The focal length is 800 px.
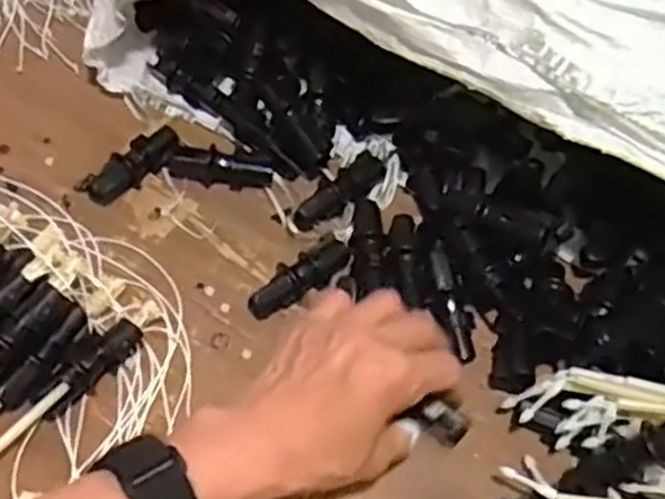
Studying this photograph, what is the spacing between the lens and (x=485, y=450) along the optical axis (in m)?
0.44

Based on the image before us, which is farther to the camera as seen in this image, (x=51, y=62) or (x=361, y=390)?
(x=51, y=62)

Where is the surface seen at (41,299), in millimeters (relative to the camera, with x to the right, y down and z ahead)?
(-156, 27, 429)

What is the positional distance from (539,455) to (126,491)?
0.23 meters

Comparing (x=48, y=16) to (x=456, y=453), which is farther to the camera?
(x=48, y=16)

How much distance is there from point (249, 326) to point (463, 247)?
0.13m

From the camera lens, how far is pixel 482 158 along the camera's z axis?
20.76 inches

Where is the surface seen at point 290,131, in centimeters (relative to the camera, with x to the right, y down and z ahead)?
(-2.7, -7.5, 51.1)

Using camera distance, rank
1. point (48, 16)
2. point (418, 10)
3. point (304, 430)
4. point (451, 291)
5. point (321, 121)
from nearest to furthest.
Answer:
point (304, 430)
point (418, 10)
point (451, 291)
point (321, 121)
point (48, 16)

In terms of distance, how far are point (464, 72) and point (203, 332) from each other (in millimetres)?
209

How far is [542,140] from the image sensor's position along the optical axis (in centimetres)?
51.6

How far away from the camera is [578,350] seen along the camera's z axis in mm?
429

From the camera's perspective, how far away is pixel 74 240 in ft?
1.62

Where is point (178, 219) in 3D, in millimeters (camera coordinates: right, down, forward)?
(-98, -19, 508)

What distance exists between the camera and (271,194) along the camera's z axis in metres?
0.52

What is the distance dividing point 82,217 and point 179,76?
114mm

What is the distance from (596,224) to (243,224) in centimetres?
21.8

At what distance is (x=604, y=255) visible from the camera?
1.545ft

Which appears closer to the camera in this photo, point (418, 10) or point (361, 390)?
point (361, 390)

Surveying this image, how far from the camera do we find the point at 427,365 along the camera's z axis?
1.270ft

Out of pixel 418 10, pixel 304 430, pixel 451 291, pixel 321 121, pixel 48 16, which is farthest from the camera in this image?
pixel 48 16

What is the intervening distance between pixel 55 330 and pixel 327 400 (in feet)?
0.57

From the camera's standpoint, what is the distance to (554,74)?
39.1cm
